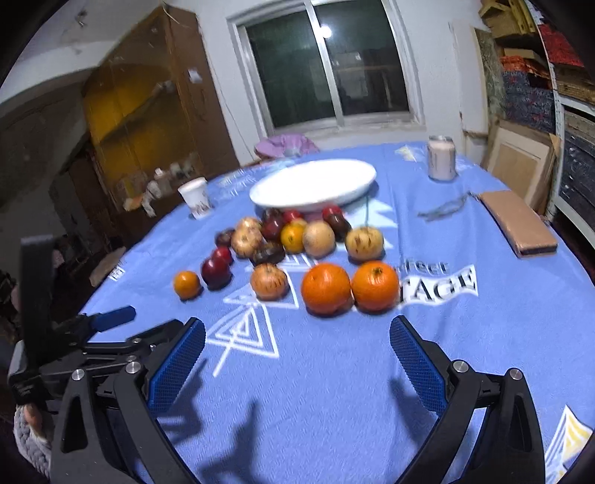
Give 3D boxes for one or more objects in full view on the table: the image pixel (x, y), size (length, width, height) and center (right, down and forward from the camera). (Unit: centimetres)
1. orange fruit: [375, 284], [4.1, 3.1, 3.3], [6.9, 4.3, 19.2] cm
2. orange fruit: [325, 288], [4.3, 3.3, 3.5], [2.6, 4.7, 20.3] cm

